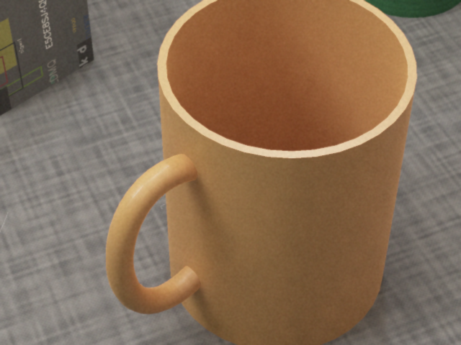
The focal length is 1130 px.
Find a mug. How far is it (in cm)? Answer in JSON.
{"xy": [263, 208], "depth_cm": 38.3}
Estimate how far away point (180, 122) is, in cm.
37.8
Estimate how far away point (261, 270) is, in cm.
40.9
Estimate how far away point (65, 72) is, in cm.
55.0
